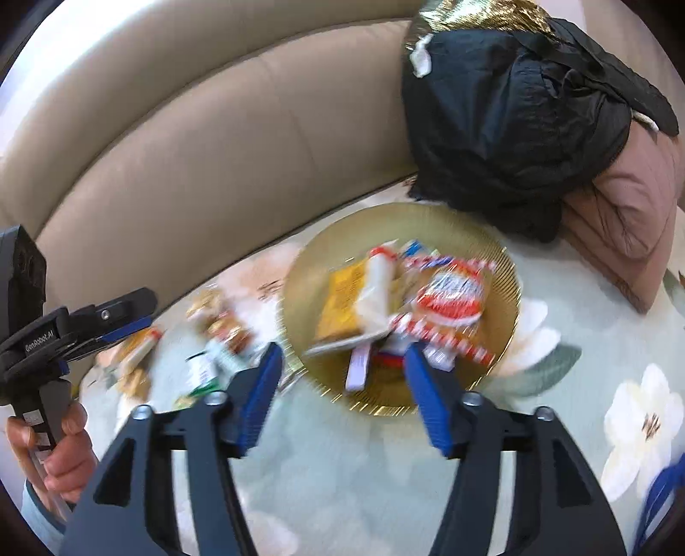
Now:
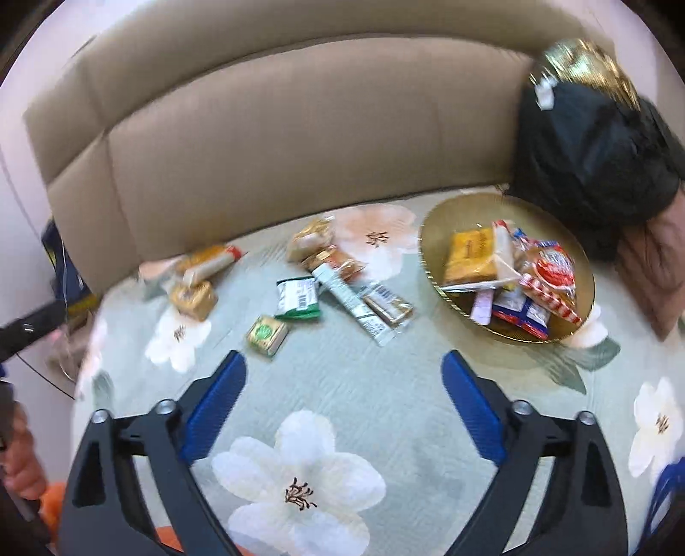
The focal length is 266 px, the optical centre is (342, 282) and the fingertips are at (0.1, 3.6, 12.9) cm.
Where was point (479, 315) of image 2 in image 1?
[355, 375]
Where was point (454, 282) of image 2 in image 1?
[320, 343]
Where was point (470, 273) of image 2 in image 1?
[335, 329]
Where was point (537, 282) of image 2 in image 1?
[422, 324]
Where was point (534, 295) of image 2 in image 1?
[422, 339]
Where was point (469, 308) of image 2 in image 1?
[346, 366]
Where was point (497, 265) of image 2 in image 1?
[357, 319]
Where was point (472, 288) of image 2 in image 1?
[341, 346]
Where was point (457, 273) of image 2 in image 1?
[324, 331]
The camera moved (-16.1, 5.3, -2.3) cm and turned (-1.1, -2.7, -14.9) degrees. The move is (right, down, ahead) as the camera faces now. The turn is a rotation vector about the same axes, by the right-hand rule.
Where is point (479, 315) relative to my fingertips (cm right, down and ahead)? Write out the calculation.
Match in image 1: (355, 375)
Lens distortion: too large to triangulate
Depth by eye ≈ 27.8 cm
Right of the camera ≈ 15.9 cm
Down from the camera ≈ 3.9 cm
From the fingertips = (right, down, depth) - fingertips = (15.9, 3.9, 27.8) - (0.1, 3.6, 12.9) = (15.8, 0.3, 14.9) cm
Between the fingers? no
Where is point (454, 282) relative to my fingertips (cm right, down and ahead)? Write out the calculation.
Match in image 1: (320, 343)
Lens distortion: small
With the camera's turn undone = (320, 343) rotated by (1.1, 2.7, 14.9) degrees = (318, 331)
Parallax in x = 318 - 454 = -136 px
Pixels from centre = 318 - 342 = -24 px
Depth = (focal length * move right - pixels from centre * move ahead) / parallax = (266 * (-16.1) - (-24) * (-2.3)) / (-136) = (-4282.6 - 55.2) / (-136) = -4337.8 / (-136) = 31.9 cm
Right of the camera ≈ 14.4 cm
Down from the camera ≈ 0.0 cm
From the fingertips = (right, down, depth) - fingertips = (14.4, 0.0, 31.9) - (0.1, 3.6, 12.9) = (14.3, -3.6, 19.0) cm
Between the fingers? no
